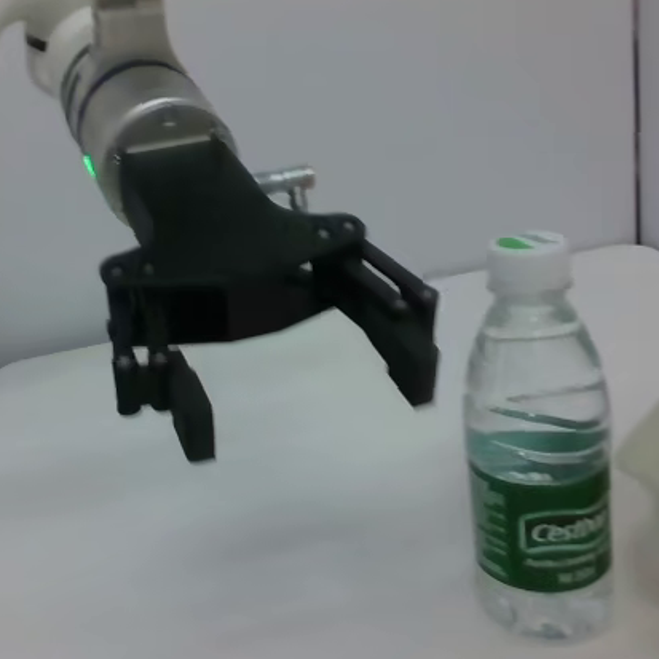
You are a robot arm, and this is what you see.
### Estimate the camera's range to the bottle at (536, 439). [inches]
The distance from the camera to the bottle at (536, 439) is 15.5 inches.

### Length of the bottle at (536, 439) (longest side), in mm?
Measured end to end, the bottle at (536, 439) is approximately 179 millimetres.

